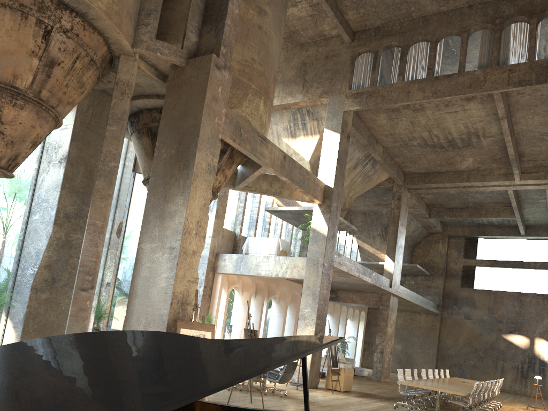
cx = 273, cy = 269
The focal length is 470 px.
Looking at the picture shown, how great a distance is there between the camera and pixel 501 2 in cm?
1306

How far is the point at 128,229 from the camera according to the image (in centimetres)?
5384

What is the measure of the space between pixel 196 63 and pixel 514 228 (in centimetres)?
2373

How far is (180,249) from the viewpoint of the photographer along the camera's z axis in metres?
8.28

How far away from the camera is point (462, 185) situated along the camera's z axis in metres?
20.3

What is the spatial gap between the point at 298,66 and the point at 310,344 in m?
16.3

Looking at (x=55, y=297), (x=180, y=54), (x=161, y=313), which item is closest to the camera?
(x=161, y=313)

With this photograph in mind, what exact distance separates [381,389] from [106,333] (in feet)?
52.8

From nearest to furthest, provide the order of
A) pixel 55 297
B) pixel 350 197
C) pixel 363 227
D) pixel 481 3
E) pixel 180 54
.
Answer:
pixel 180 54 < pixel 55 297 < pixel 481 3 < pixel 350 197 < pixel 363 227

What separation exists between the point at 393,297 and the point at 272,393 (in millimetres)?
10568

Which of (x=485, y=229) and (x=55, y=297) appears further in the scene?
(x=485, y=229)

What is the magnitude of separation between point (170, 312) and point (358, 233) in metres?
21.0

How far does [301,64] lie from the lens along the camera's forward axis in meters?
16.3

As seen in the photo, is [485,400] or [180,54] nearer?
[180,54]

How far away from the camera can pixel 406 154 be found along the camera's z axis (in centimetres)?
1921

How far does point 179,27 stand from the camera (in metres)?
10.8

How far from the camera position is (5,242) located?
4067cm

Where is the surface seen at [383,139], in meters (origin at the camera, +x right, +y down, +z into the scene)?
(4.21, -4.99, 18.08)

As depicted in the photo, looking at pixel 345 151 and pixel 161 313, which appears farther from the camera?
pixel 345 151

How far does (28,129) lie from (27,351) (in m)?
7.76

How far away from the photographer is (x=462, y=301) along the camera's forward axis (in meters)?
28.0

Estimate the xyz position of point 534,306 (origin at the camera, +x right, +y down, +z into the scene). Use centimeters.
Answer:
(1445, 209, 2605)

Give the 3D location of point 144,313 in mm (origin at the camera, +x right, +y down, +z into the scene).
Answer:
(-2315, 792, 8425)
